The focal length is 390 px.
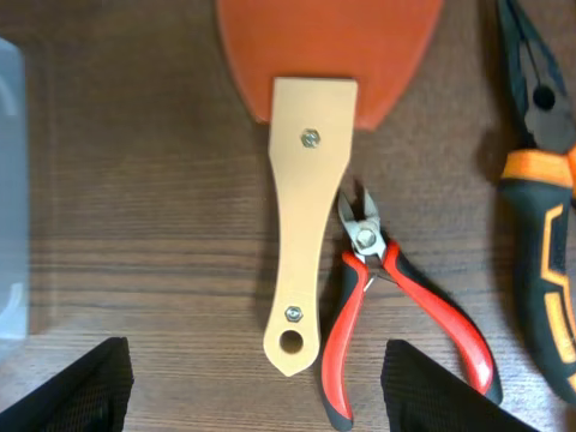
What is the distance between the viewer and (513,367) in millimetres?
182

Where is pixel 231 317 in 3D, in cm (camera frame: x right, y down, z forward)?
(-2.9, 5.1, 19.3)

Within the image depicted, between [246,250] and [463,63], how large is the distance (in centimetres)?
12.7

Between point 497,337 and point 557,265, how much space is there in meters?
0.044

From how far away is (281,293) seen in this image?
0.173 metres

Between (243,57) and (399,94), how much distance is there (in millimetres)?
71

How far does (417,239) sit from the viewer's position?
18.1 centimetres

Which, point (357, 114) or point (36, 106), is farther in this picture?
point (36, 106)

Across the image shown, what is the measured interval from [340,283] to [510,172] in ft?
0.276

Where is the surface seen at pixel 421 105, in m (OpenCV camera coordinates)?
(0.058, -0.049, 0.176)

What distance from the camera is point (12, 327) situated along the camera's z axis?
0.661 ft

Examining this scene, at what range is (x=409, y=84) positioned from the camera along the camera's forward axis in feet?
0.576

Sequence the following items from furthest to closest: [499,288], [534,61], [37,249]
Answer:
[37,249] → [499,288] → [534,61]

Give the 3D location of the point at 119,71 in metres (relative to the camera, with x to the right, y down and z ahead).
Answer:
(-0.085, -0.073, 0.189)

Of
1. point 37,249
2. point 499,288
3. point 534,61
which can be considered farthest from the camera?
point 37,249

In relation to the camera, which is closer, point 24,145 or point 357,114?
point 357,114

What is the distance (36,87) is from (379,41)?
0.175 metres

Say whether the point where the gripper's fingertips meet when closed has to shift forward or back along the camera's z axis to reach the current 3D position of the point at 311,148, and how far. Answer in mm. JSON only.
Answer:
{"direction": "forward", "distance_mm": 73}

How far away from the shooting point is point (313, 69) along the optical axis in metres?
0.169

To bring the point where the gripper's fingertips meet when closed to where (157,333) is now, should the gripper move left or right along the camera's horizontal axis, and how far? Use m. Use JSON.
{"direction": "left", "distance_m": 0.059}

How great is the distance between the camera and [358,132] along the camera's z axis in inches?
7.07

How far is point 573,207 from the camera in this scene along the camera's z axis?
0.170 meters

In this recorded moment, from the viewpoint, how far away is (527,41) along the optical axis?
15.7cm

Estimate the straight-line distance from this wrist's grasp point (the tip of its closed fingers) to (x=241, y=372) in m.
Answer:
0.111

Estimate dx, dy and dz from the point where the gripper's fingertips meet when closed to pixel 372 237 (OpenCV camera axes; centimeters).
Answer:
(4.5, -2.5, 7.9)

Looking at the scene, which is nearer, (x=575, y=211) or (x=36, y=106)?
(x=575, y=211)

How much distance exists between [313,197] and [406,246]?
0.049 meters
